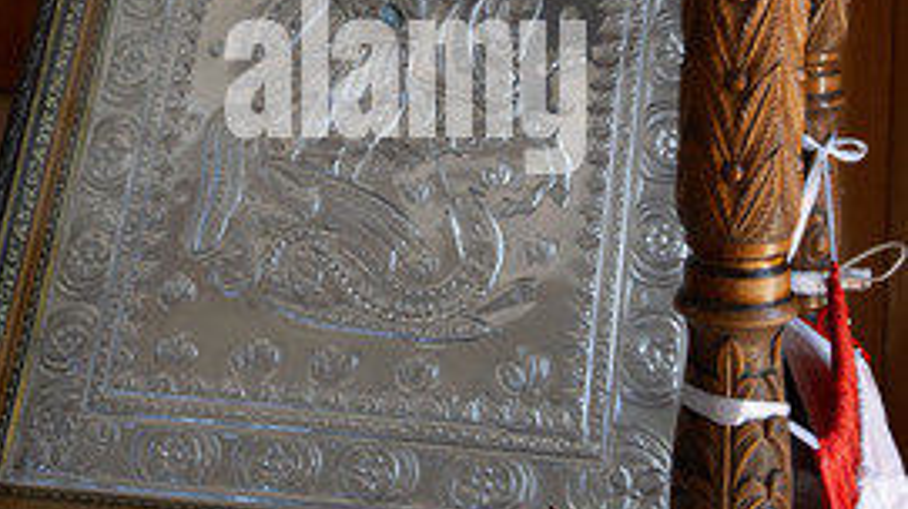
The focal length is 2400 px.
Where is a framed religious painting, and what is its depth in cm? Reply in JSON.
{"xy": [346, 132], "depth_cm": 187.5}
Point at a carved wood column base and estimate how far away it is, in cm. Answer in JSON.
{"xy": [732, 453], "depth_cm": 146.9}
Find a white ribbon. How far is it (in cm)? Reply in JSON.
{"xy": [825, 182], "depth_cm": 188.8}
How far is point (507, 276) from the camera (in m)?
1.791
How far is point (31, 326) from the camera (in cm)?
184.0
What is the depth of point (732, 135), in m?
1.445
